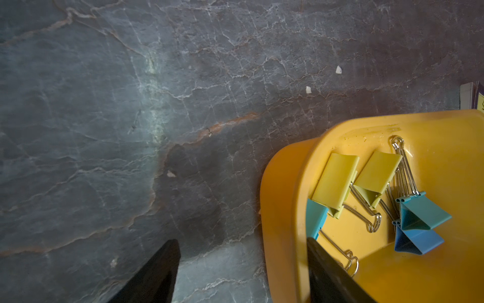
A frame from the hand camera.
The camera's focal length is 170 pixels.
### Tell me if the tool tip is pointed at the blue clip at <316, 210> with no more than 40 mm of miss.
nope

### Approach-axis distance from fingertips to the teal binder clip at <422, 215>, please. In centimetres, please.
Roughly 6.6 cm ahead of the tips.

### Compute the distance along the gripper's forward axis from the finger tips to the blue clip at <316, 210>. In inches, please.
1.5 in.

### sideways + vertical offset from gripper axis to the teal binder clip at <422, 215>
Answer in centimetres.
It's 19.0 cm right and 4.8 cm down.

